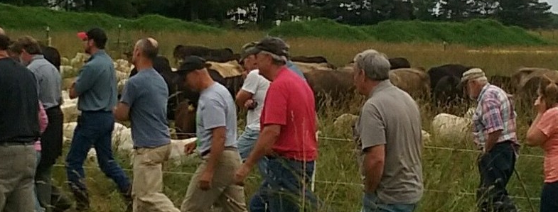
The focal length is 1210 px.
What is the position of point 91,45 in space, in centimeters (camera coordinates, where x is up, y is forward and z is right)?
(47, 936, -145)

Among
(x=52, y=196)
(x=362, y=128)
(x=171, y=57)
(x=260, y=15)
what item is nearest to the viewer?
(x=362, y=128)

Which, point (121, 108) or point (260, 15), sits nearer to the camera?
point (121, 108)

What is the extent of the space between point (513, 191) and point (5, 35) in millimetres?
5466

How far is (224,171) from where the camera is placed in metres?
7.70

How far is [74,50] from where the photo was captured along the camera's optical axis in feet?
87.9

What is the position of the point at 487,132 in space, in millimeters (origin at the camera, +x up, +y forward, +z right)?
(-194, 8936, 1538)

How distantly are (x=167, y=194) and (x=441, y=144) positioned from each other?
345cm

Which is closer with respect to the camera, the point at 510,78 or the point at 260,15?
the point at 510,78

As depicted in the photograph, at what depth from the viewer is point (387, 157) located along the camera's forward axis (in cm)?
642

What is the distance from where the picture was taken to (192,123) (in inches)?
540

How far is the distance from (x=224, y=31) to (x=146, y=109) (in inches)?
1486

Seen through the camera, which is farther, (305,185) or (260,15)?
(260,15)

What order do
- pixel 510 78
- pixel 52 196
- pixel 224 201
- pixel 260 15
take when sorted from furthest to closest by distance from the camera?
1. pixel 260 15
2. pixel 510 78
3. pixel 52 196
4. pixel 224 201

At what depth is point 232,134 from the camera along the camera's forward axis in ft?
26.6

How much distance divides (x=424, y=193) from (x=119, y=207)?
2660 millimetres

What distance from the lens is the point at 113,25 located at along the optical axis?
135 ft

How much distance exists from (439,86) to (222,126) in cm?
1205

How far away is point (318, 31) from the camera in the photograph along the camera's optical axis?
47571 mm

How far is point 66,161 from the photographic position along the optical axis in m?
9.61

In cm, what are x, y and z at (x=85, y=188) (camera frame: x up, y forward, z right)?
(-65, 944, -151)

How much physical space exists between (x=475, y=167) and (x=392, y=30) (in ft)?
130

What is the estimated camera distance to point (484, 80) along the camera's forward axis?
944 centimetres
